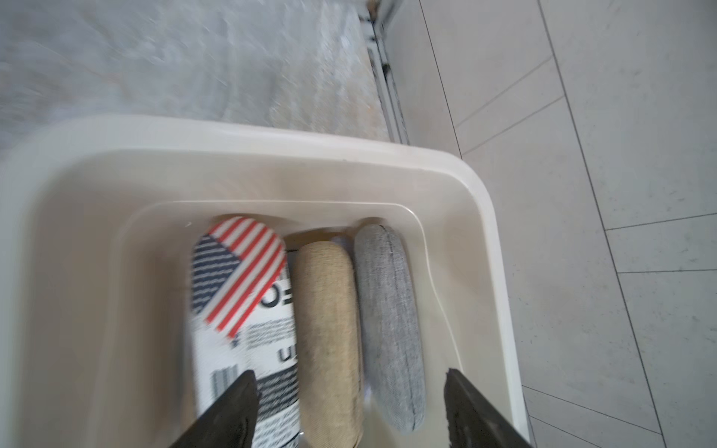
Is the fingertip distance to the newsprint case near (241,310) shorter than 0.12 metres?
yes
